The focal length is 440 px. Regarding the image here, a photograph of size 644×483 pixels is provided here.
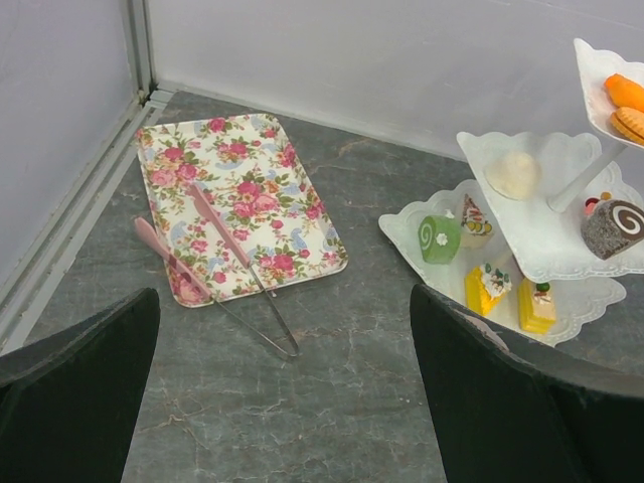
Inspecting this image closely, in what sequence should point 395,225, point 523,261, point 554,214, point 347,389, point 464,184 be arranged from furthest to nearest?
point 464,184, point 395,225, point 554,214, point 347,389, point 523,261

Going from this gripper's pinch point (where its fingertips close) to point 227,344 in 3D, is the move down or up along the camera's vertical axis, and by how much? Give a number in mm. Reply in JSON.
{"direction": "down", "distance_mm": 90}

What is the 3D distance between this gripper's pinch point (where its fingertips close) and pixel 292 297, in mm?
361

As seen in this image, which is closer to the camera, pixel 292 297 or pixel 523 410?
pixel 523 410

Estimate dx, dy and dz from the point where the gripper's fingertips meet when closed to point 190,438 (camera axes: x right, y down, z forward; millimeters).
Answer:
(-109, 164, 246)

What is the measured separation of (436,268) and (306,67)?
35.7 cm

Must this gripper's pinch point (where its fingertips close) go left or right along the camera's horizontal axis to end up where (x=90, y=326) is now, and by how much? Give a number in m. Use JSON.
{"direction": "left", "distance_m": 0.043}

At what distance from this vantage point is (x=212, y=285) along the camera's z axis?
489 mm

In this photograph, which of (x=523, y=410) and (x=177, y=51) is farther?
(x=177, y=51)

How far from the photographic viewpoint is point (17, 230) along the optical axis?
486 millimetres

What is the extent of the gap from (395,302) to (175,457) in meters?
0.294

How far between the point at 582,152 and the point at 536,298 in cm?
17.8

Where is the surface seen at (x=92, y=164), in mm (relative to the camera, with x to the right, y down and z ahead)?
(-320, -107, 581)

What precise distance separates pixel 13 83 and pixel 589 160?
63.8 centimetres

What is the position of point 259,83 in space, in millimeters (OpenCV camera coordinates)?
(-102, -255, 693)

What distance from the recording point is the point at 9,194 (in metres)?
0.455

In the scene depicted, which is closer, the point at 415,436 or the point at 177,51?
the point at 415,436

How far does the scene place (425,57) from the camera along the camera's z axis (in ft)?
2.064

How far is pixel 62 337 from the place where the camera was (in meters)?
0.096

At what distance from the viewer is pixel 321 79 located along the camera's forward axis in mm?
676

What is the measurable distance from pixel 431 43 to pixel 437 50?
14 millimetres

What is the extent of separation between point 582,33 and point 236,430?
0.632 m

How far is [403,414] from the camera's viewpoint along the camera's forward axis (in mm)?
454

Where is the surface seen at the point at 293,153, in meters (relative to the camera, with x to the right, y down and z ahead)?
(-0.042, -0.127, 0.625)

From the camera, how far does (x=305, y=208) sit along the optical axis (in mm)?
585

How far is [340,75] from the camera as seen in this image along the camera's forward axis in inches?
26.22

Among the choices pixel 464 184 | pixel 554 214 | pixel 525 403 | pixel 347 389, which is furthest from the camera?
pixel 464 184
